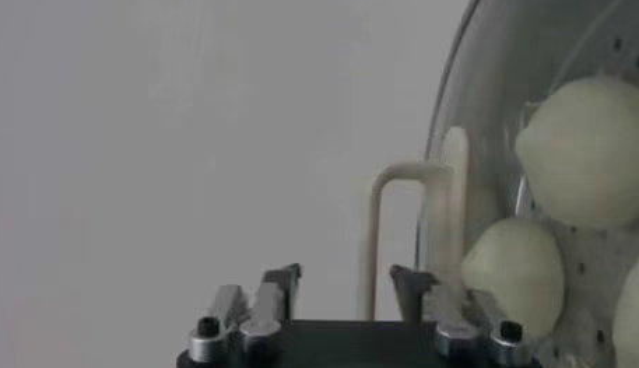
Relative to the camera, the spot at pixel (550, 181) sits at a depth of 8.9 in.
The z-distance from the camera to the spot at pixel (143, 260) is 20.0 in.
From the lens, the spot at pixel (270, 91) is about 20.1 in away.
As the crow flies, the spot at pixel (143, 260) to the spot at pixel (332, 73) is 11.5 in.
Going straight from the spot at pixel (292, 228) to the spot at pixel (270, 91) covers 6.0 in.
